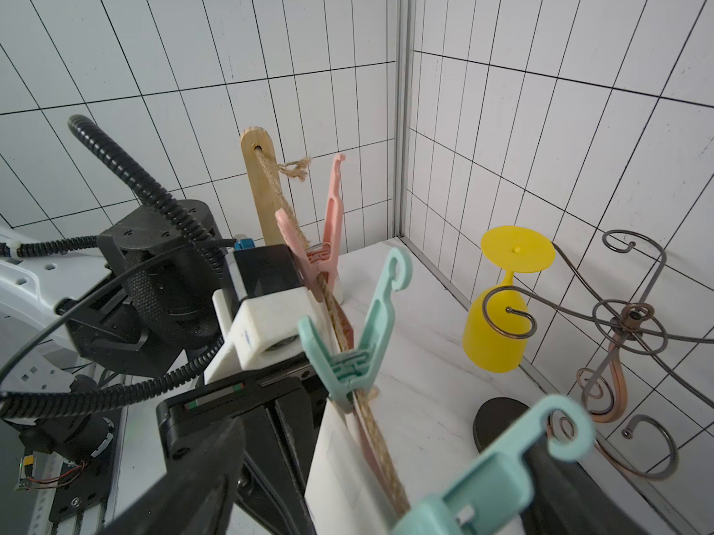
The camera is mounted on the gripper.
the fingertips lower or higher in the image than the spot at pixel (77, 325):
Lower.
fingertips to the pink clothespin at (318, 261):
8.8 centimetres.
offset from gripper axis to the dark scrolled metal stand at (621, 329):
22.3 centimetres to the right and 8.7 centimetres down.
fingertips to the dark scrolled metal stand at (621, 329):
28.9 centimetres.
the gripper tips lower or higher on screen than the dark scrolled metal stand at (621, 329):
Lower.
